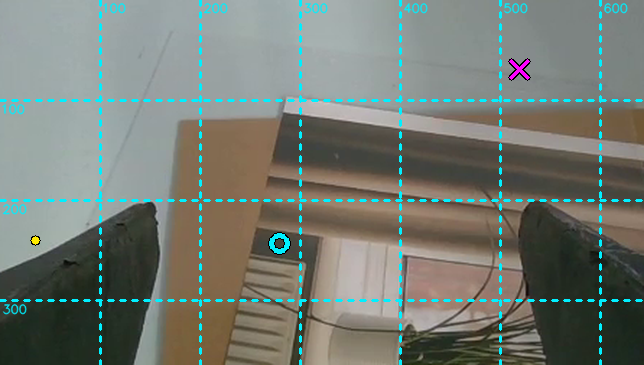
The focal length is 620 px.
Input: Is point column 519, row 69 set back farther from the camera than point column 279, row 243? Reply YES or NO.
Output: YES
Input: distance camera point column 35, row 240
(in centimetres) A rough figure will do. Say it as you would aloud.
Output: forty-three centimetres
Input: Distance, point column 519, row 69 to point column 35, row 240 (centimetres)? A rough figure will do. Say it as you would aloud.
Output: forty-two centimetres
